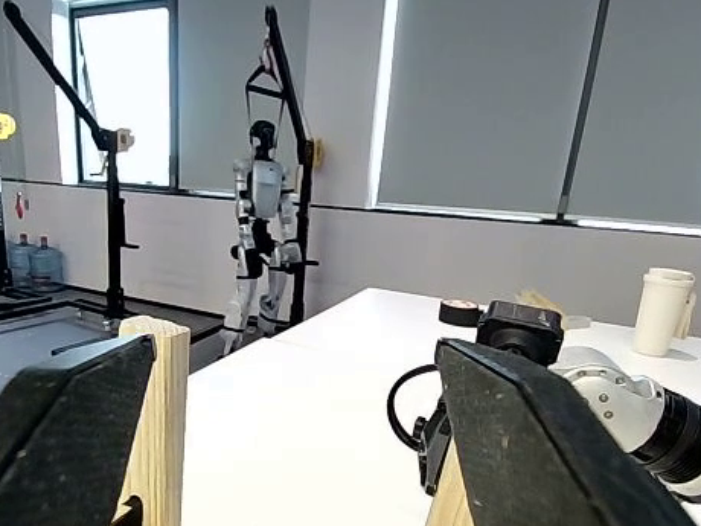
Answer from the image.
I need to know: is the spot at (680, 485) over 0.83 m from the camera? no
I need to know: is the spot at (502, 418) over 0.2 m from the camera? no
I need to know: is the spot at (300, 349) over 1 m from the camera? no
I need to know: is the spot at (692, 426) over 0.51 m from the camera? no
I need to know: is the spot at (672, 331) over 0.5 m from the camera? yes
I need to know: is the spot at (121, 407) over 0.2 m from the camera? no
